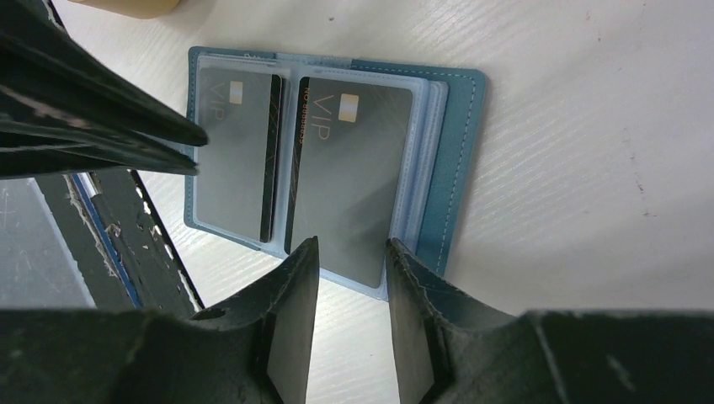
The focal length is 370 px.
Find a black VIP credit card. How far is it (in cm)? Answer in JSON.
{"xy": [353, 114], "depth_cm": 15.4}
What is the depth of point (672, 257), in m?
0.12
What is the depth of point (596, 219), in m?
0.13
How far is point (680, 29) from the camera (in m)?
0.11
